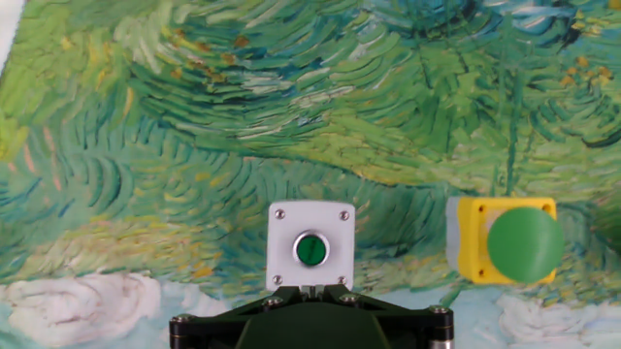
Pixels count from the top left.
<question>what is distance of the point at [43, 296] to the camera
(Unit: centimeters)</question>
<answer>40.7 centimeters</answer>
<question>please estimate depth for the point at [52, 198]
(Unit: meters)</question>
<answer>0.406 meters</answer>
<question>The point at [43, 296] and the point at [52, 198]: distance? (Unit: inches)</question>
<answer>3.6 inches</answer>
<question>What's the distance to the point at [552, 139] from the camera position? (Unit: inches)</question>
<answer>16.5 inches</answer>
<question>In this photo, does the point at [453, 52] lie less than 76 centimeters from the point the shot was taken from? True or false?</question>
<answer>true</answer>
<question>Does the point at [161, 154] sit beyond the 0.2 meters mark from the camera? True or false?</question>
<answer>true</answer>
